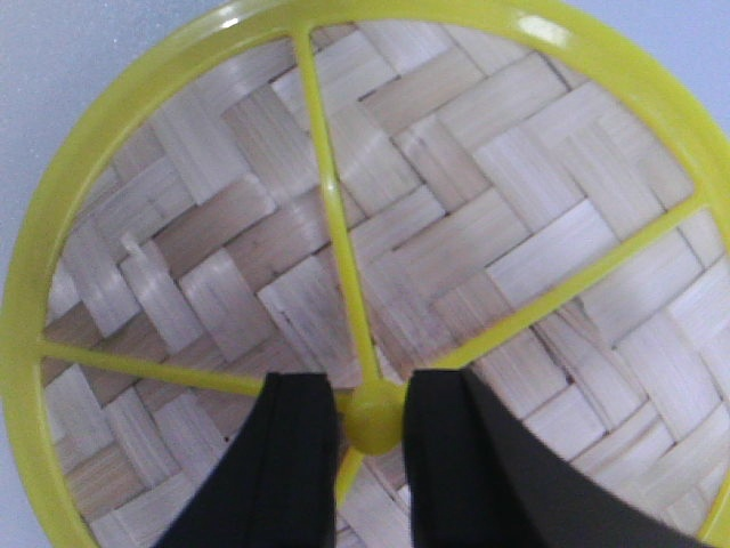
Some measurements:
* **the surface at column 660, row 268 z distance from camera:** 0.144 m
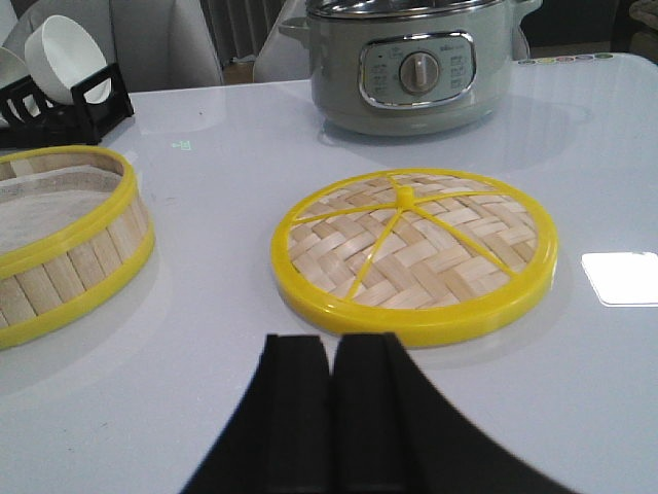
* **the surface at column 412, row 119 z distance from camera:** 0.558 m
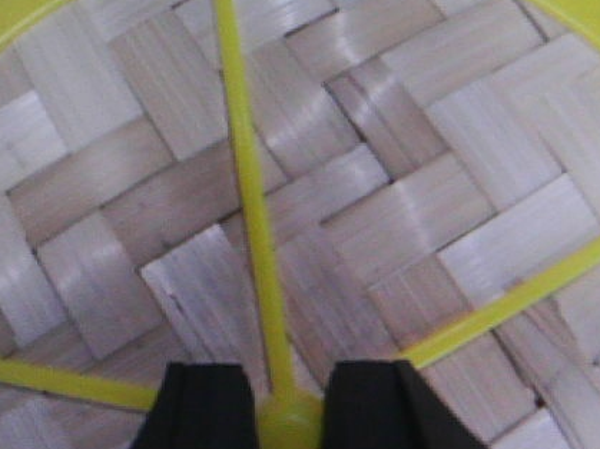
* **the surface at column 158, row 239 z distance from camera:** 0.136 m
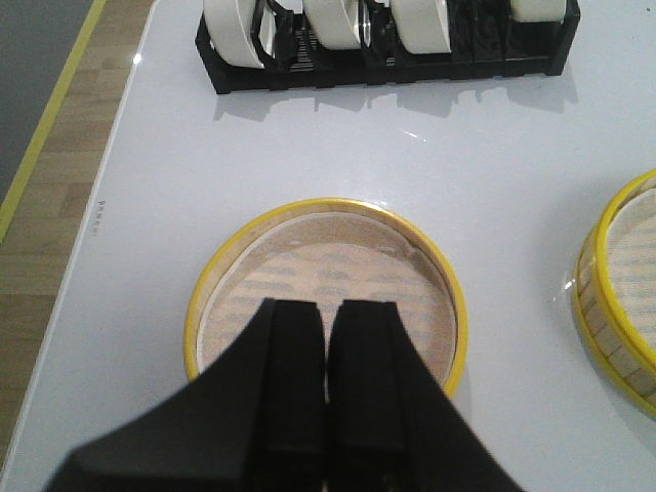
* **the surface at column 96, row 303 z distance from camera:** 0.492 m
